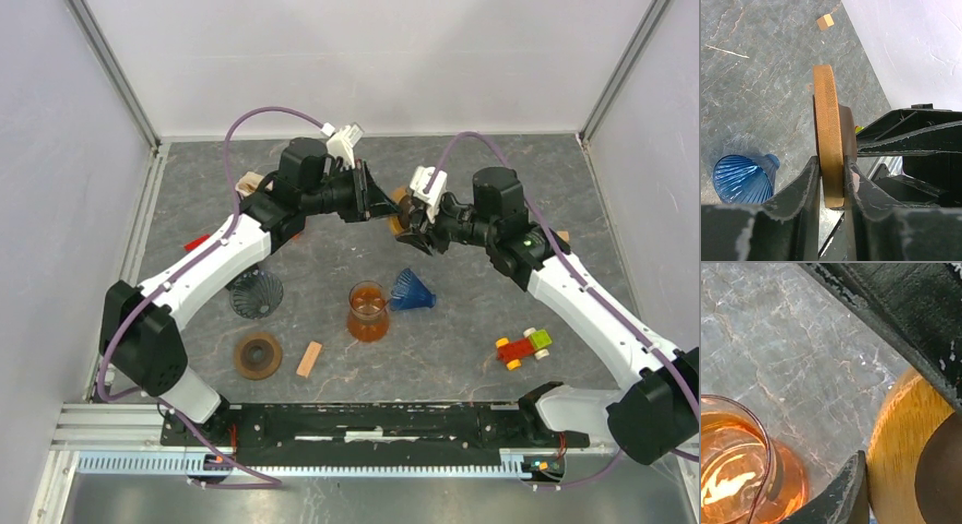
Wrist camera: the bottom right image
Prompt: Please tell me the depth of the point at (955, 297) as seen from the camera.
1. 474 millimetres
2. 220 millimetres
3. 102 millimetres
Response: 3

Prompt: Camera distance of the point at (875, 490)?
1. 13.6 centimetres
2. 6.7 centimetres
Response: 1

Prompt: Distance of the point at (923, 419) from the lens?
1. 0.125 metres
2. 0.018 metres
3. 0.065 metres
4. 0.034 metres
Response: 1

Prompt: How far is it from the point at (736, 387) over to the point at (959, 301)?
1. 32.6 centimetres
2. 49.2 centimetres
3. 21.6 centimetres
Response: 1

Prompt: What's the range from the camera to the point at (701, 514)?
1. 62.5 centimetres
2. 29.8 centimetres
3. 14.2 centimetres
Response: 2

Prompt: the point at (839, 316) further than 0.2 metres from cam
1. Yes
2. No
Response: 1

